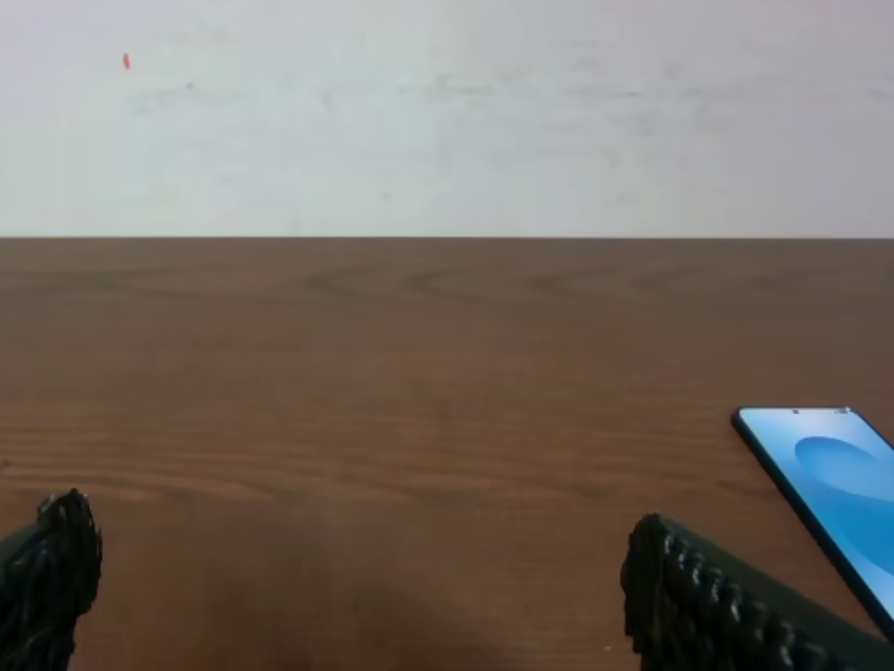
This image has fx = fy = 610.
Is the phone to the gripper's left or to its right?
right
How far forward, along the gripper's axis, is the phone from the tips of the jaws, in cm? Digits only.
15.9
